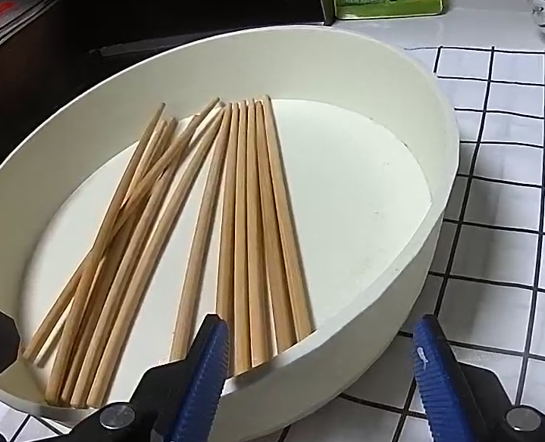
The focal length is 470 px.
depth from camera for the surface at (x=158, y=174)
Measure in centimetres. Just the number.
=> 30.9
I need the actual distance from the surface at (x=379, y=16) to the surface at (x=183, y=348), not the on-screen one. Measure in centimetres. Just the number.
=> 43.5
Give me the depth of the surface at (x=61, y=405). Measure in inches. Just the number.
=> 7.7
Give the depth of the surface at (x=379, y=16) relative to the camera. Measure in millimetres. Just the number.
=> 487
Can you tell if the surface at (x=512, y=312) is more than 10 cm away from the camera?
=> yes
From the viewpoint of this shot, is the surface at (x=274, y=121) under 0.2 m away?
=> no
